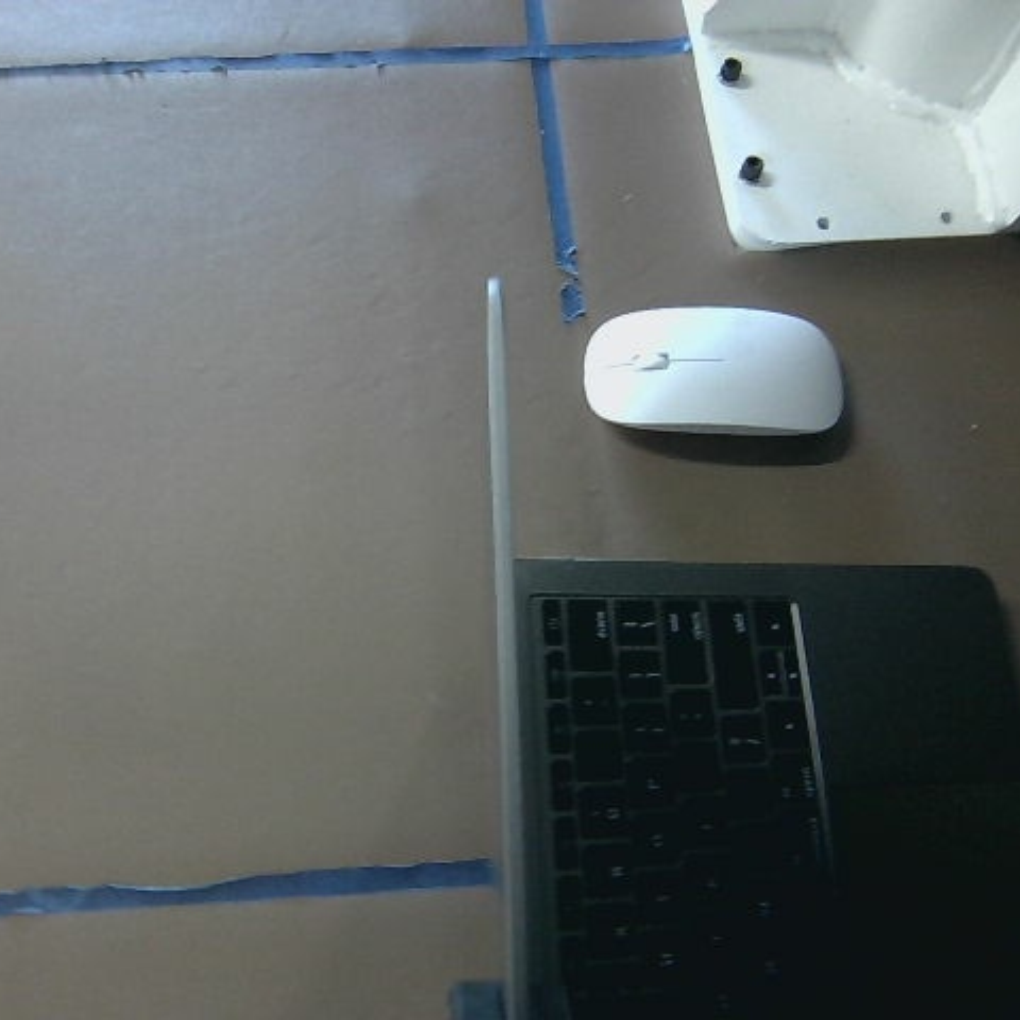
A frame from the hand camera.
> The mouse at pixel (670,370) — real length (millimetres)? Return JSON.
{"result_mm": 111}
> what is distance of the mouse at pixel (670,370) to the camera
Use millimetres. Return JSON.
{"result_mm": 424}
